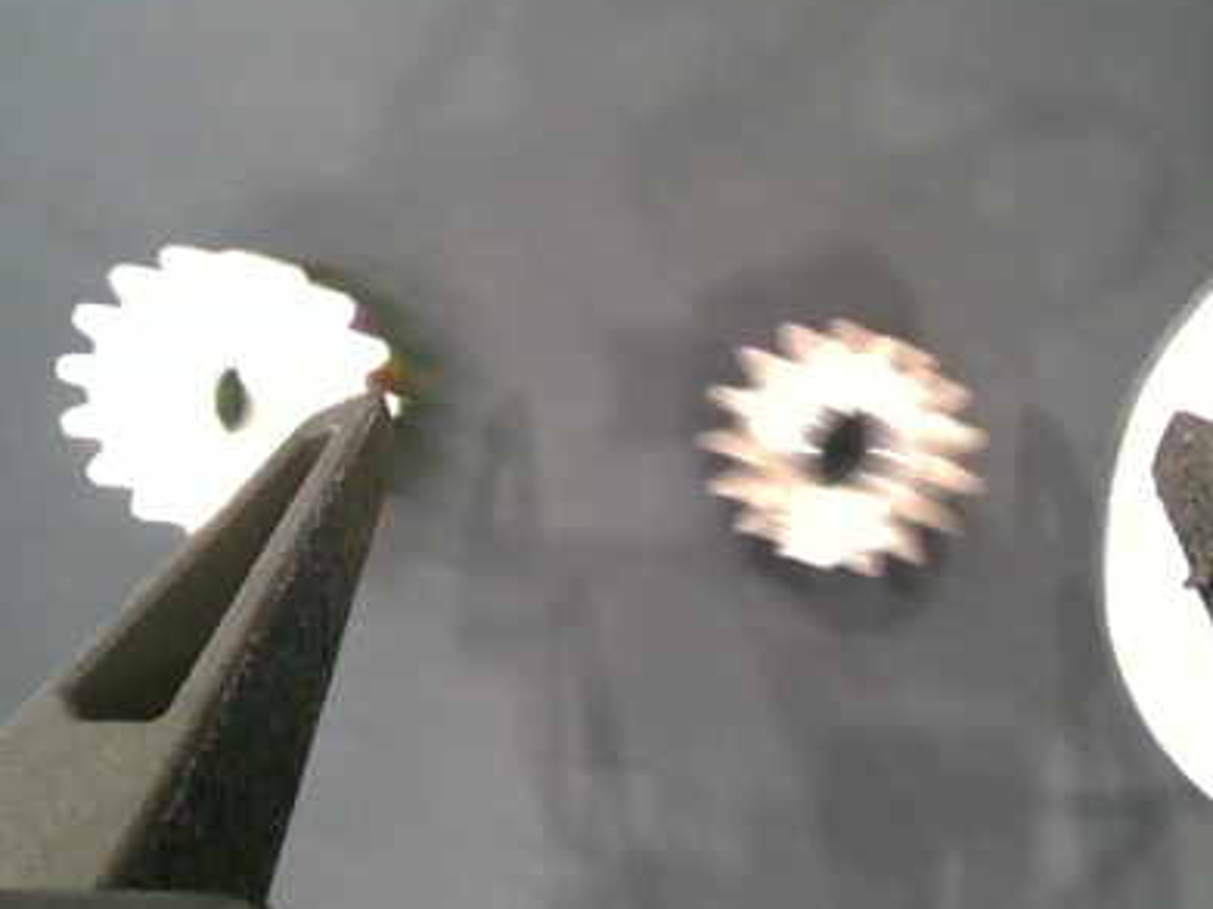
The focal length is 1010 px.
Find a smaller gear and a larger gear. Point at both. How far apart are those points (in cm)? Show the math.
Smaller gear: at (845, 442), depth ≈ 18.2 cm
Larger gear: at (209, 376), depth ≈ 17.4 cm
Offset across the image ≈ 11.2 cm
Depth offset = 18.2 − 17.4 = 0.8 cm
Straight-line distance = √(offset across the image² + depth offset²) = √(11.2² + 0.8²) = 11.2 cm
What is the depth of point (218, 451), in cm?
17.3
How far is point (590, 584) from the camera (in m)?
0.205
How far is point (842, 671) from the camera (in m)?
0.205
